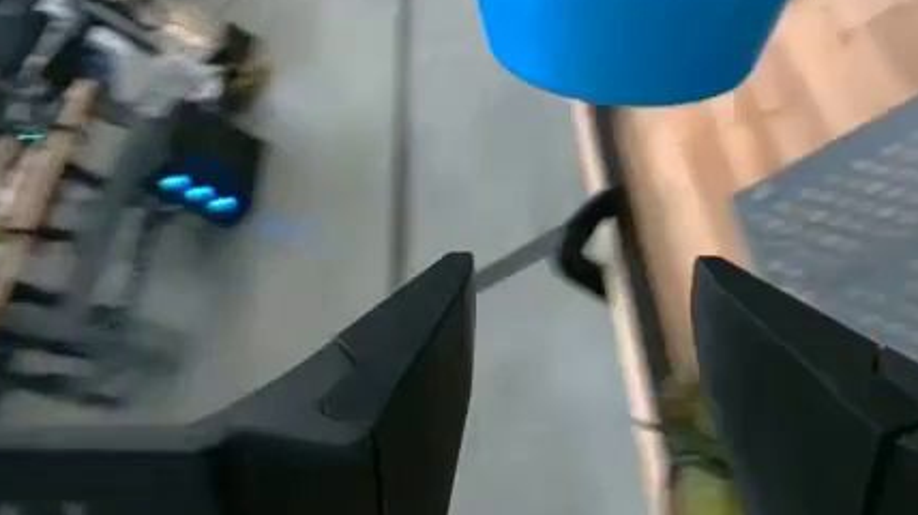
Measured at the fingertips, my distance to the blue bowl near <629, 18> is 11.4cm.
